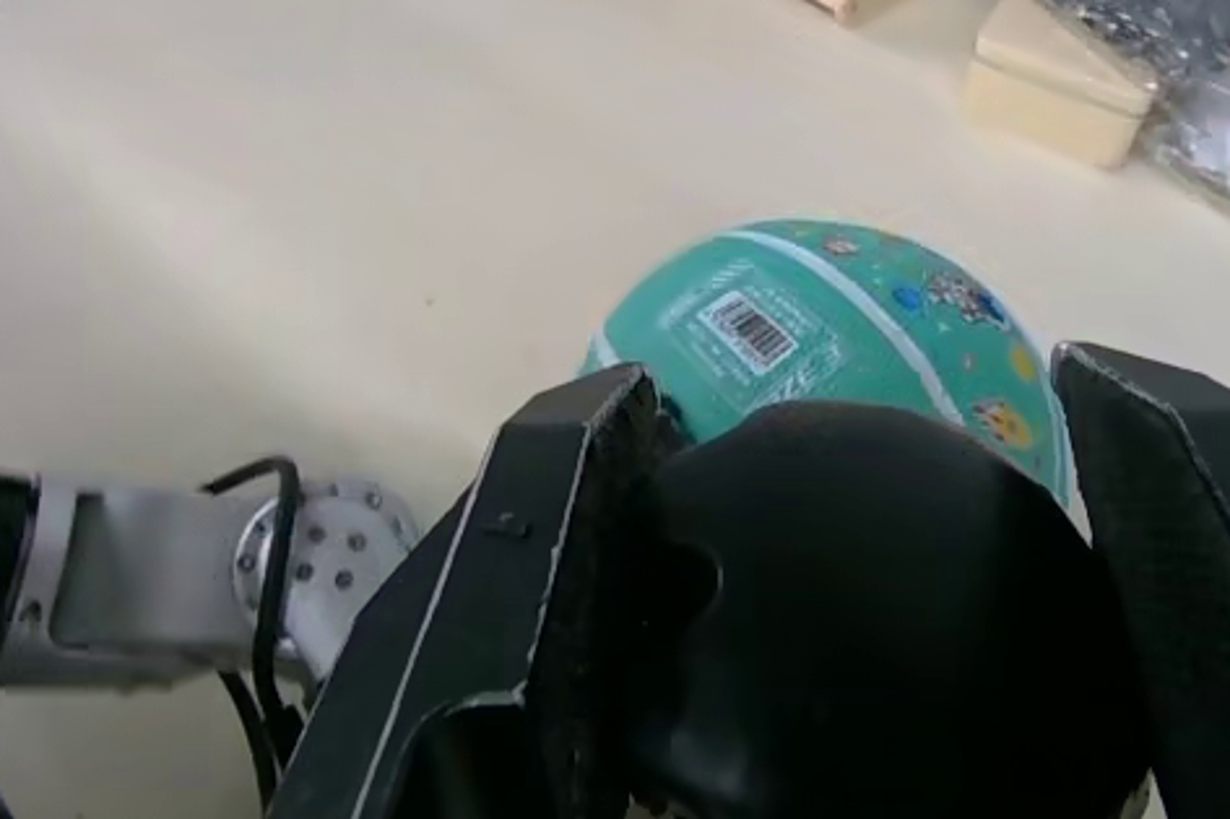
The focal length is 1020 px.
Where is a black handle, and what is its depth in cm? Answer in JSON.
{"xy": [888, 695], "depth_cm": 6.9}
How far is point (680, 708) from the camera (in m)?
0.070
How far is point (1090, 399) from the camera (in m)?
0.085
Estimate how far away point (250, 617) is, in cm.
30.7
